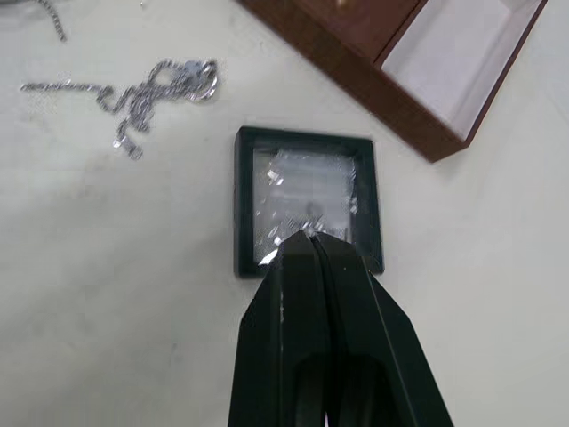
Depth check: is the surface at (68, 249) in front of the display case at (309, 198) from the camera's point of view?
Yes
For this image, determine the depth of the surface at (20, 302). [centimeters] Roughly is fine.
13 cm
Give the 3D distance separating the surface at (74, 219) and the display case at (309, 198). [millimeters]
107 mm
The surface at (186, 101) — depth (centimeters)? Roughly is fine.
17 cm
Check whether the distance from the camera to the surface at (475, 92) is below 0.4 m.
Yes
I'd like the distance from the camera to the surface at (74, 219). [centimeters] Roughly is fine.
15 cm
